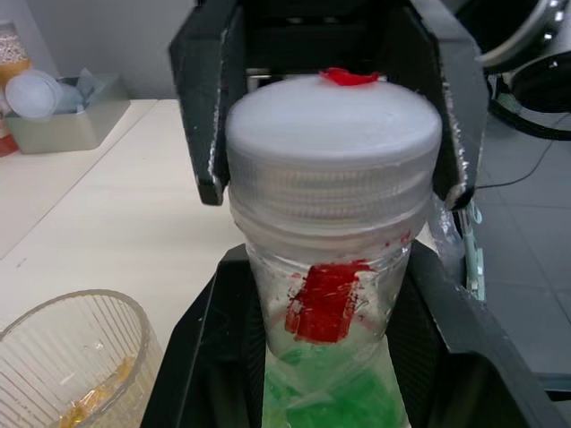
- How much distance separates the camera from the surface at (x=319, y=331)?
- approximately 6.5 centimetres
- Does the surface at (x=419, y=304) appear closer to the camera than the surface at (x=45, y=397) in this picture? Return a boolean.
- true
- Tell me which of the surface at (x=176, y=69) and the surface at (x=108, y=158) sits nearer to the lens.
- the surface at (x=176, y=69)
- Could you work out the distance between the surface at (x=108, y=158) and the surface at (x=319, y=331)?
- approximately 48.7 centimetres
